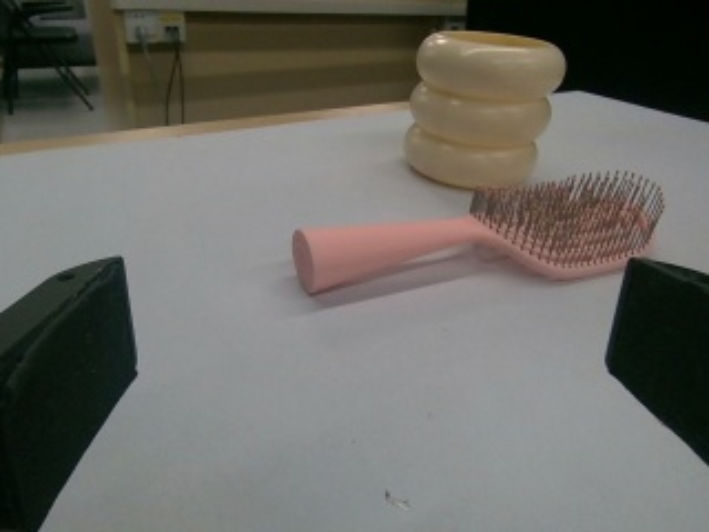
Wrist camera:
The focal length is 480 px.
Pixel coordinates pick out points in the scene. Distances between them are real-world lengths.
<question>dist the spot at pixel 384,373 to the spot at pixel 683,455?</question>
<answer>10.5 centimetres</answer>
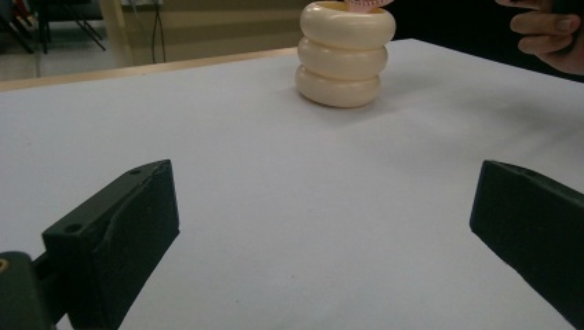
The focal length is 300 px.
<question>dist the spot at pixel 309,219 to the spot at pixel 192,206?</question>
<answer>7.7 centimetres</answer>
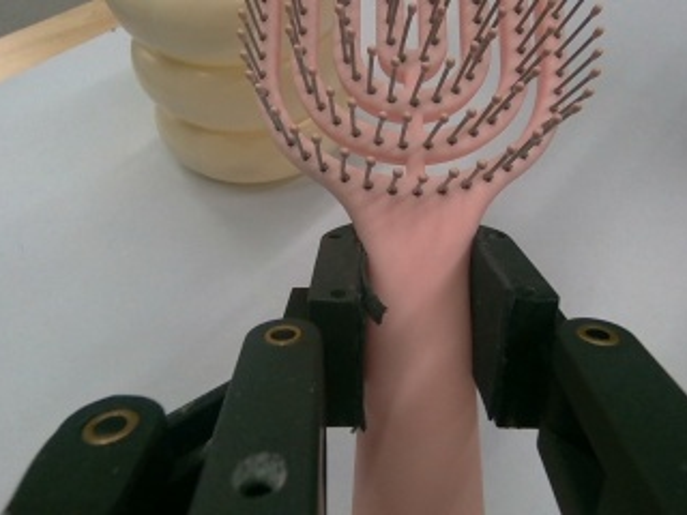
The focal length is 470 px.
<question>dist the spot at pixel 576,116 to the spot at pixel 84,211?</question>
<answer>27.1 centimetres</answer>
